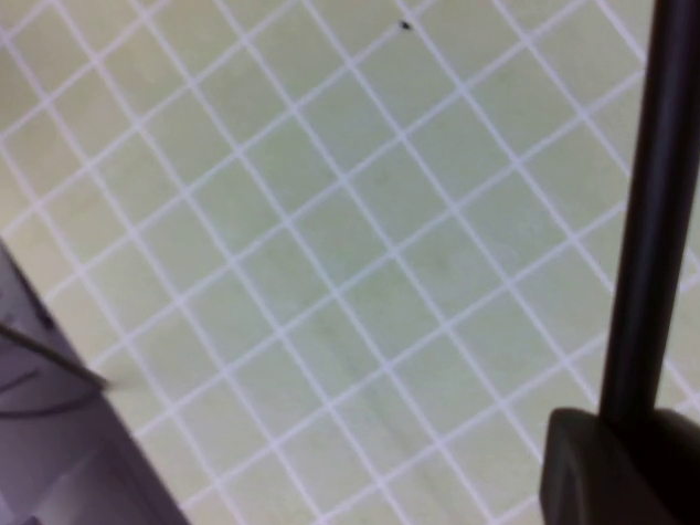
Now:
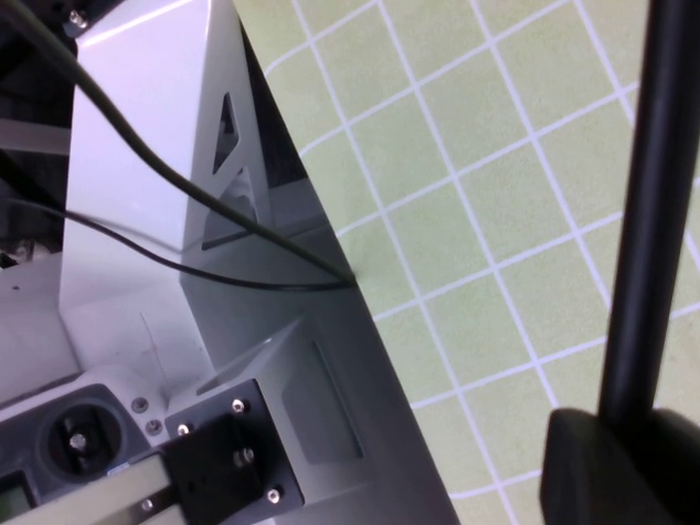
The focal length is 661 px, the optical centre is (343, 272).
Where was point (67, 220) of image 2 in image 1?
out of view
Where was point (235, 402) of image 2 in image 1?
out of view
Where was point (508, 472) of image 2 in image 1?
out of view
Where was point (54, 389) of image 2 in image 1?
out of view
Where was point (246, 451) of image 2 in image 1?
out of view
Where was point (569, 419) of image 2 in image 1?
on the gripper
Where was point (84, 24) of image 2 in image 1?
out of view
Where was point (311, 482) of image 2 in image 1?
out of view
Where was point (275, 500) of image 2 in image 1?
out of view
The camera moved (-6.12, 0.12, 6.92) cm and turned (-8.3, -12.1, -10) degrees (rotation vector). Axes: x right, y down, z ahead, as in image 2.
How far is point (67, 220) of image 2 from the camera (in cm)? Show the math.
In image 1: out of view, so can't triangulate
Depth by eye: about 49.5 cm
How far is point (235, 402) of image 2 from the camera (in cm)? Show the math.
In image 1: out of view, so can't triangulate
Depth by eye: about 36.4 cm
